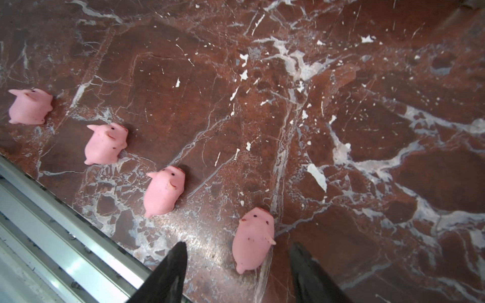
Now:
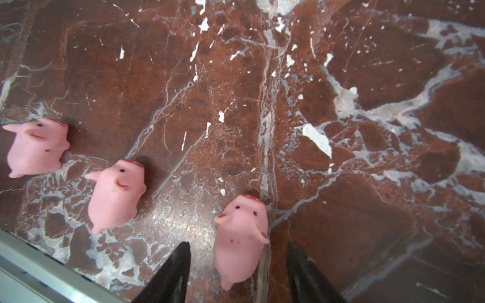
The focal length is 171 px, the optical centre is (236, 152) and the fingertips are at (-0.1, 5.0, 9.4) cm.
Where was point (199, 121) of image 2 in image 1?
[231, 146]
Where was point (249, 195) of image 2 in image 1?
[262, 208]
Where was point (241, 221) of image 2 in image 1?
[257, 226]
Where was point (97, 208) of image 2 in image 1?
[151, 199]
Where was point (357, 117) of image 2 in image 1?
[348, 165]
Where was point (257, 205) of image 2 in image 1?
[268, 217]
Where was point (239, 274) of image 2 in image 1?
[251, 263]
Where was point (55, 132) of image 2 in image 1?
[121, 135]
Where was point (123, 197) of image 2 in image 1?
[171, 194]
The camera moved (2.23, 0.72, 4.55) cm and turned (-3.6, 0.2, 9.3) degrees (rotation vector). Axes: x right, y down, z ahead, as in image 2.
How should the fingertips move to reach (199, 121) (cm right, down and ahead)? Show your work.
In image 1: (231, 146)
Lens distortion: small
With the camera's turn undone = (231, 146) rotated by (3.6, -0.2, -9.3) degrees = (229, 136)
Disparity in x = 229 − 199 = 30 px
Pixels from centre = 229 − 236 = -7 px
Depth = (focal length × move right − pixels from centre × move ahead) ÷ disparity = (171 × 2.23 − (-7) × 4.55) ÷ 30 = (381.33 − (-31.85)) ÷ 30 = 413.18 ÷ 30 = 13.8 cm
Right of the camera = (x − centre x) × depth ÷ focal length = (199 − 236) × 13.8 ÷ 171 = -3.0 cm
Down from the camera = (y − centre y) × depth ÷ focal length = (121 − 152) × 13.8 ÷ 171 = -2.5 cm
From the fingertips = (right, down, depth) − fingertips = (-3.0, -2.5, 13.8) − (-0.1, 5.0, 9.4) = (-2.9, -7.5, 4.4) cm
If I closed now, would that point be between the fingertips? no
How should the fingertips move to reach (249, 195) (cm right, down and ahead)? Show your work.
In image 1: (262, 208)
Lens distortion: small, but non-square pixels can throw off triangulation
Depth by eye ≈ 11.7 cm
Right of the camera ≈ 0.9 cm
Down from the camera ≈ 2.7 cm
From the fingertips = (right, down, depth) − fingertips = (0.9, 2.7, 11.7) − (-0.1, 5.0, 9.4) = (1.0, -2.3, 2.3) cm
If I closed now, would that point be between the fingertips? no
